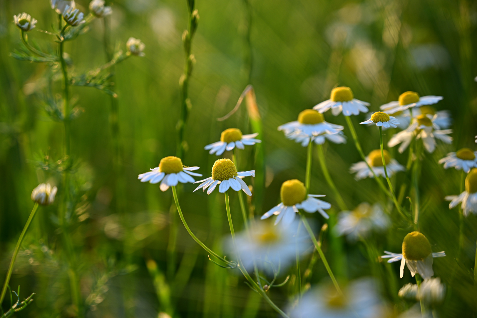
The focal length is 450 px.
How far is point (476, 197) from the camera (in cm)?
13.8
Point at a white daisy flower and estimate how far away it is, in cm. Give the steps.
Pixel: (270, 245)
Edge pixels: (228, 249), (310, 241)
Apparent size = sqrt((310 - 228)**2 + (249 - 241)**2) = 82 px
Physical size ~ 2.3 cm
Distance from the camera = focal length * physical size / apparent size = 450 * 2.3 / 82 = 12.6 cm
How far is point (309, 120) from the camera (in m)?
0.17
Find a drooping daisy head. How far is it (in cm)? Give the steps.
Pixel: (170, 173)
Edge pixels: (137, 177), (198, 167)
Apparent size = sqrt((198 - 137)**2 + (177 - 167)**2) = 62 px
Physical size ~ 1.9 cm
Distance from the camera = focal length * physical size / apparent size = 450 * 1.9 / 62 = 13.8 cm
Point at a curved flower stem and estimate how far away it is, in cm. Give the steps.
Pixel: (321, 253)
Edge pixels: (301, 214), (341, 294)
Apparent size = sqrt((341 - 301)**2 + (294 - 214)**2) = 89 px
Physical size ~ 2.5 cm
Distance from the camera = focal length * physical size / apparent size = 450 * 2.5 / 89 = 12.6 cm
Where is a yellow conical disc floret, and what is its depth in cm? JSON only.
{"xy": [416, 246], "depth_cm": 12.6}
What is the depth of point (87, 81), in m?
0.17
